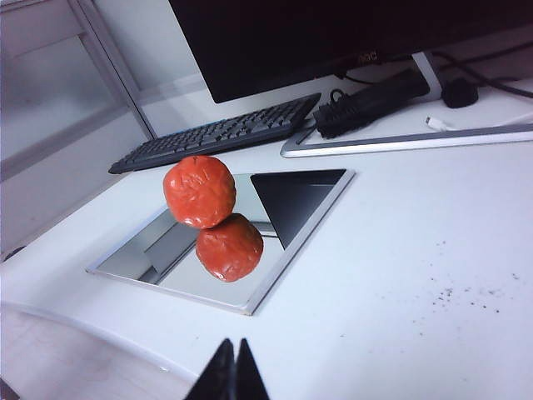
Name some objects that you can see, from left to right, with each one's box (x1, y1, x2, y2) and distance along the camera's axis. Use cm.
square mirror: [87, 169, 354, 315]; 38.4 cm
black keyboard: [109, 93, 321, 174]; 57.9 cm
red ball: [163, 156, 237, 228]; 36.5 cm
black computer monitor: [169, 0, 533, 102]; 51.2 cm
red ball: [196, 213, 263, 282]; 34.4 cm
white cable: [425, 116, 457, 132]; 40.5 cm
black cable: [433, 52, 533, 98]; 47.2 cm
black cable: [440, 41, 533, 71]; 46.2 cm
black power adapter: [441, 78, 479, 108]; 43.5 cm

